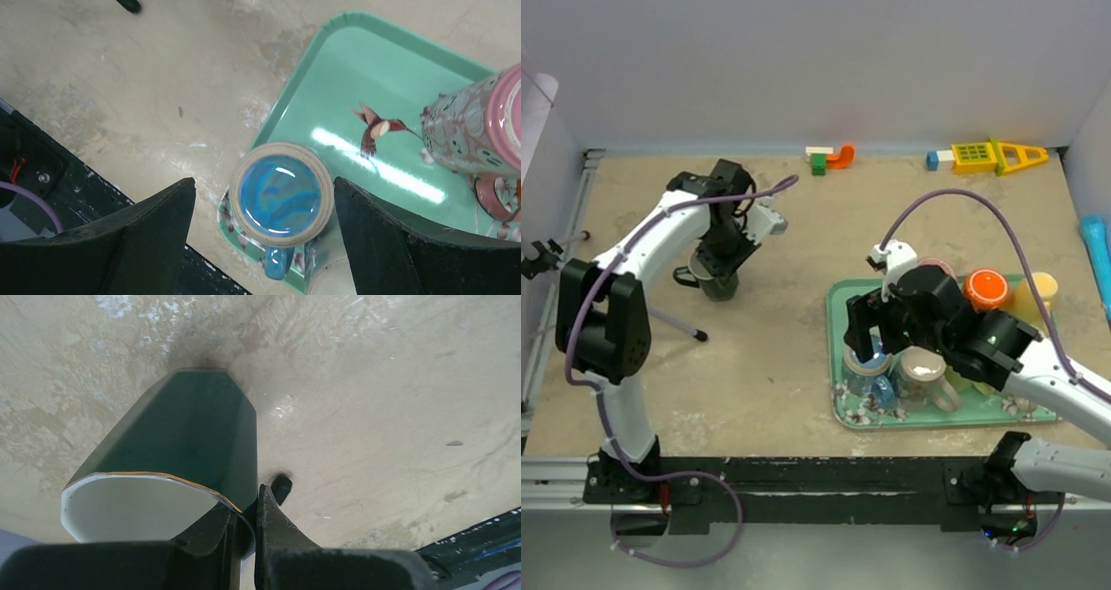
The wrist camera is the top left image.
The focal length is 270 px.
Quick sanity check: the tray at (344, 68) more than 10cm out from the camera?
yes
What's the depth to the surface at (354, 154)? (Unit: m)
0.304m
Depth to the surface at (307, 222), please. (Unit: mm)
199mm
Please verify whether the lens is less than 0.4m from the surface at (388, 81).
yes
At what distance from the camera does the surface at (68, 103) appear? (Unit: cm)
38.7cm
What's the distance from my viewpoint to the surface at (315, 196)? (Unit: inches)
7.9in
